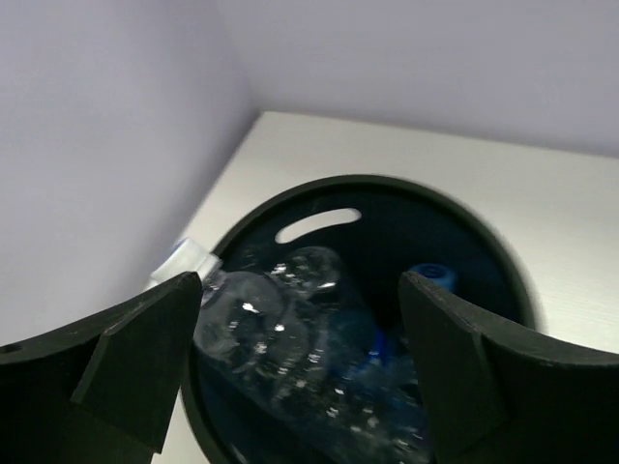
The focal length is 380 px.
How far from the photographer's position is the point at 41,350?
2.87 inches

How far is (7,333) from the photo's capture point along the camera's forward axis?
16.75 inches

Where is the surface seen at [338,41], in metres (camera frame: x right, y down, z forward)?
(0.037, -0.279, 0.535)

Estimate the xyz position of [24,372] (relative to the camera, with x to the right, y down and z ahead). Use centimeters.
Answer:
(-4.7, 2.2, 6.1)

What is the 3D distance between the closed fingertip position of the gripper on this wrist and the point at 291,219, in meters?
0.124

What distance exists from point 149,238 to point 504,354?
576mm

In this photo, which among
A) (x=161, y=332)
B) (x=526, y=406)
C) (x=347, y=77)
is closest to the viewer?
(x=526, y=406)

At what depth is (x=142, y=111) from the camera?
19.84 inches

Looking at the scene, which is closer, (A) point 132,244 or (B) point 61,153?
(B) point 61,153

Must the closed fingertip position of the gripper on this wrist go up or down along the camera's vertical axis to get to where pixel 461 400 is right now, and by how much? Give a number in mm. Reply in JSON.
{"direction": "down", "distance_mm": 23}

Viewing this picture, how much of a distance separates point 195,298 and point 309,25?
0.505 metres

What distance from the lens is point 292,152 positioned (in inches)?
24.96

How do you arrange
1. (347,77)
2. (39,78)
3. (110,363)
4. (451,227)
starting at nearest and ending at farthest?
(110,363) < (451,227) < (39,78) < (347,77)

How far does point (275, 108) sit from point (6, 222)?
0.459 metres

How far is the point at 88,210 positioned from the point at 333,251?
1.145ft

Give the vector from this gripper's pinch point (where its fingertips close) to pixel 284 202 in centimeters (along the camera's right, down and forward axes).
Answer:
(-1.3, -4.0, 10.6)

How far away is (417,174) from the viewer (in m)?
0.553

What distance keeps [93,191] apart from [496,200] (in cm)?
52.2

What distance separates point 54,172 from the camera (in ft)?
1.391

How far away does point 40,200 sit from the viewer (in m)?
0.418

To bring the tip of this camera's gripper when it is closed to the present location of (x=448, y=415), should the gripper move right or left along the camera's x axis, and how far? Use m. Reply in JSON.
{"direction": "right", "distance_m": 0.042}

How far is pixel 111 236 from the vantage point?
1.680ft

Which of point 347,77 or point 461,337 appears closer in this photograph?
point 461,337

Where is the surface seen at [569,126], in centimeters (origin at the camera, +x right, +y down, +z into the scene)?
(33.7, -14.6, 49.1)

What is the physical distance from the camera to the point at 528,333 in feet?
0.278

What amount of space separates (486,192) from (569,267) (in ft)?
0.446

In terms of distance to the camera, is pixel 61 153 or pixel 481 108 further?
pixel 481 108
